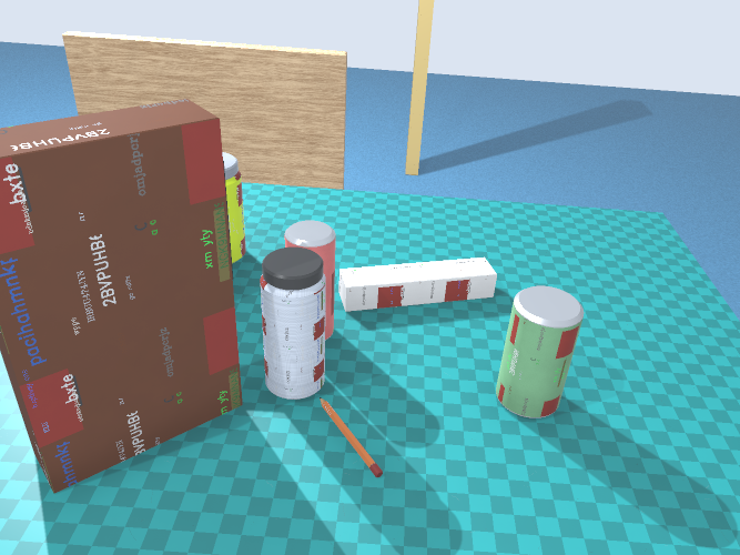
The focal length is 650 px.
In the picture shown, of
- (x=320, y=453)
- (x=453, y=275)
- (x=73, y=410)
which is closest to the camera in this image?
(x=73, y=410)

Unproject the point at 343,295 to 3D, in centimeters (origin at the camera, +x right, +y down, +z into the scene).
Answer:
(-3.2, 2.2, 79.5)

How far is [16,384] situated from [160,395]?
114mm

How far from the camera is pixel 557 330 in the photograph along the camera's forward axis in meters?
0.586

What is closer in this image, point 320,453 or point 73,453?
point 73,453

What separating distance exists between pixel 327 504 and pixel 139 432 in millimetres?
179

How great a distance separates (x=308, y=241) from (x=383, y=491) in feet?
0.833

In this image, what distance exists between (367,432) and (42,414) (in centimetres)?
28.0

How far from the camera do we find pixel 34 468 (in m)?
0.574

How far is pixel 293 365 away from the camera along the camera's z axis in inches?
24.70

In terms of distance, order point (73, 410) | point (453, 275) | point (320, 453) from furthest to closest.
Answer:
point (453, 275) > point (320, 453) > point (73, 410)

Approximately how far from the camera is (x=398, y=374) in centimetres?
69.8

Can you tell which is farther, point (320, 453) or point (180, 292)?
point (320, 453)

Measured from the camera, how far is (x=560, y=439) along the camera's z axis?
0.628 metres

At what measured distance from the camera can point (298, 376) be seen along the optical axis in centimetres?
63.6

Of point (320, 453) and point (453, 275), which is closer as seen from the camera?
point (320, 453)

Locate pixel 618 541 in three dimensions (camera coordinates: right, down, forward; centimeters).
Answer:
(20.7, 22.0, 53.4)

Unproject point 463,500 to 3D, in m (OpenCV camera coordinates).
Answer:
(0.082, 0.194, 0.563)

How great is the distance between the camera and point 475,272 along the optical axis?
813mm

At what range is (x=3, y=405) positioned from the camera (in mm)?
636

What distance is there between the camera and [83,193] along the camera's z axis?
1.483 ft

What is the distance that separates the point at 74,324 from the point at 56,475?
0.144 metres

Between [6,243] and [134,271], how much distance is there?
0.093 metres
